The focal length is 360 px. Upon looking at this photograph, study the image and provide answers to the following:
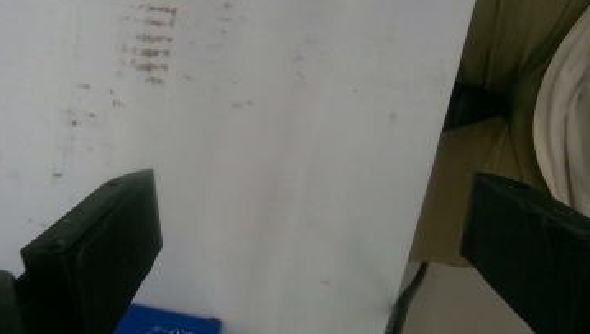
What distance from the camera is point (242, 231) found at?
303 mm

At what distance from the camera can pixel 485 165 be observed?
42.8cm

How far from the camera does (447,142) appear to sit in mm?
472

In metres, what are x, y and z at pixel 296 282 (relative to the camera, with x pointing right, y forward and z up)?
(0.001, 0.310, -0.099)

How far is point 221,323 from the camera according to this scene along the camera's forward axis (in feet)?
1.023

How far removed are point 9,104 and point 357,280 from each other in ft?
1.085

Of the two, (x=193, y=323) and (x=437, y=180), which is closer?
(x=193, y=323)

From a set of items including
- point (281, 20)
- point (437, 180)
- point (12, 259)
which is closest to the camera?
point (281, 20)

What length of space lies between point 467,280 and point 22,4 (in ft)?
3.598

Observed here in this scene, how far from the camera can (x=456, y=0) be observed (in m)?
0.279

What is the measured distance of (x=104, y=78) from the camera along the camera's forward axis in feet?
0.925

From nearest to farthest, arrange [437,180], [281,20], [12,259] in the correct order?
[281,20] < [12,259] < [437,180]

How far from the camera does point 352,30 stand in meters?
0.280

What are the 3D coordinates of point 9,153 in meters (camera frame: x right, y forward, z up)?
(-0.245, 0.290, 0.011)

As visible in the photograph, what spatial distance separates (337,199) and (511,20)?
0.287 m

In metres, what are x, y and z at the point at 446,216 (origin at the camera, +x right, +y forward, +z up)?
(0.180, 0.436, -0.059)

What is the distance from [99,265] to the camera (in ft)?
0.215

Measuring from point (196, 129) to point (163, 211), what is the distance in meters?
0.076

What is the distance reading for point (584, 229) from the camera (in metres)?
0.065

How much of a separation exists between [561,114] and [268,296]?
1.124 ft

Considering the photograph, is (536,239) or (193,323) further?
(193,323)

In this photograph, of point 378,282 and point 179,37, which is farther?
point 378,282

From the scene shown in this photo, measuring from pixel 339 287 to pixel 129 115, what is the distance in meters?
0.229
